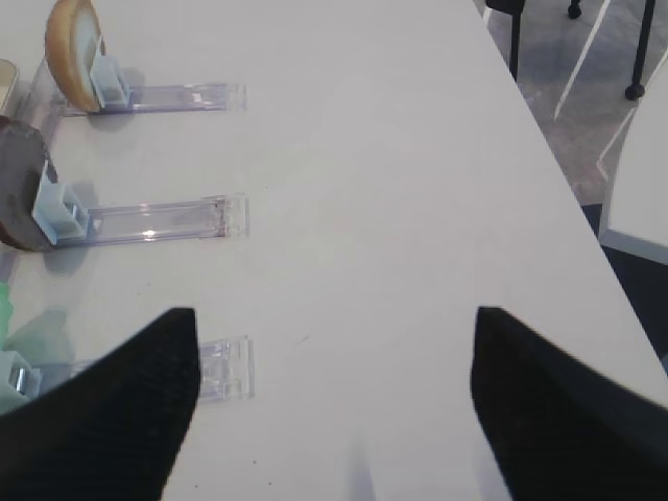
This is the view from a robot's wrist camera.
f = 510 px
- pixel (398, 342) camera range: 339 millimetres
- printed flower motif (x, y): no printed flower motif in view
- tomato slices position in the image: no tomato slices in this image
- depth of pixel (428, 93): 498 millimetres
